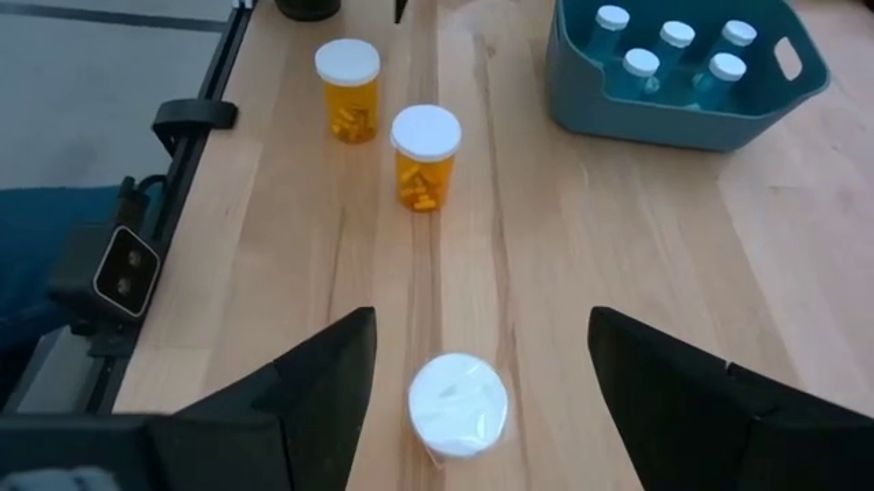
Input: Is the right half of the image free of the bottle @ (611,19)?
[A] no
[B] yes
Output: A
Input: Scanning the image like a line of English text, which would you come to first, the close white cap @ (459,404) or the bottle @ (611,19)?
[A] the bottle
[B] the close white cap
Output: B
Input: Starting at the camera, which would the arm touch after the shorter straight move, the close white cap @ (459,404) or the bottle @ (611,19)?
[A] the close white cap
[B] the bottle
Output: A
